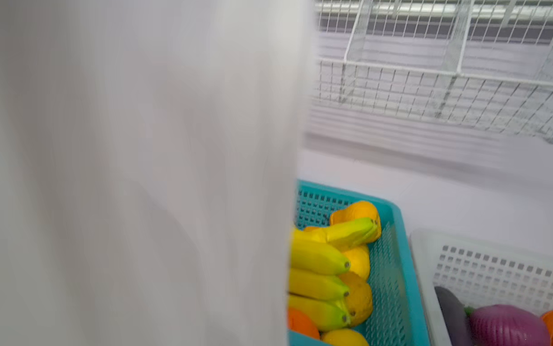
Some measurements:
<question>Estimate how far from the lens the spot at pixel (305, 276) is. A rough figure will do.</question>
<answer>Approximately 37 cm.</answer>
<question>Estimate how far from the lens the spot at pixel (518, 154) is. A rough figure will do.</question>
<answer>Approximately 47 cm.</answer>
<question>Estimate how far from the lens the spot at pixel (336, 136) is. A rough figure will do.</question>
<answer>Approximately 55 cm.</answer>
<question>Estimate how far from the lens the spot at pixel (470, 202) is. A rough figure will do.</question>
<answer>Approximately 51 cm.</answer>
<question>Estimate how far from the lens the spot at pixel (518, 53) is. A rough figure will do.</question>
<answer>Approximately 43 cm.</answer>
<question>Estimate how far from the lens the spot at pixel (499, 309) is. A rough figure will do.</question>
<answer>Approximately 40 cm.</answer>
